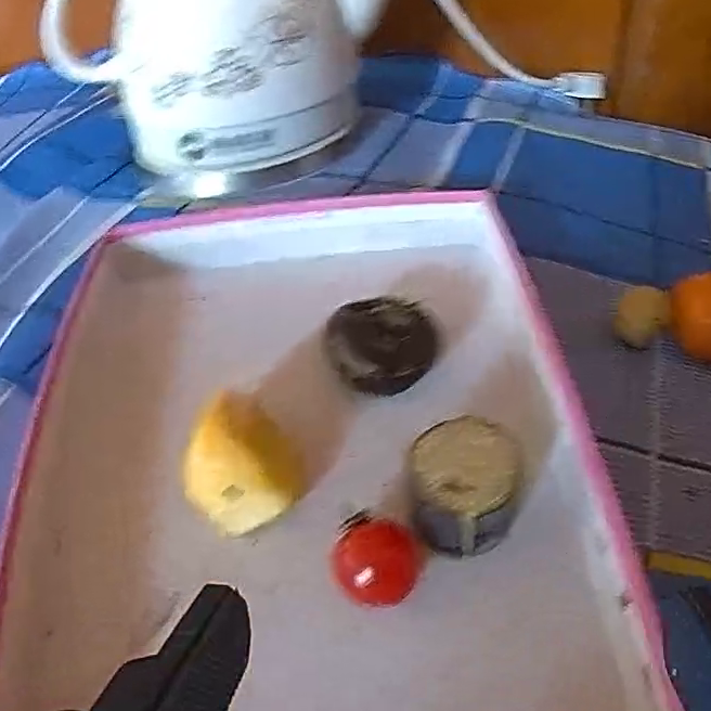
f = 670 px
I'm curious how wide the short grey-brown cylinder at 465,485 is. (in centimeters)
3.4

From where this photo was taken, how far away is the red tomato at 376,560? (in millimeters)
184

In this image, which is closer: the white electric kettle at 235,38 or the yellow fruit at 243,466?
yellow fruit

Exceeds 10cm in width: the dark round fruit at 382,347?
no

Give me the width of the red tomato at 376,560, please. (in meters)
0.026

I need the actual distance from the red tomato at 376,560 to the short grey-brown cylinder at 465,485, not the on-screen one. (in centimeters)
3.5

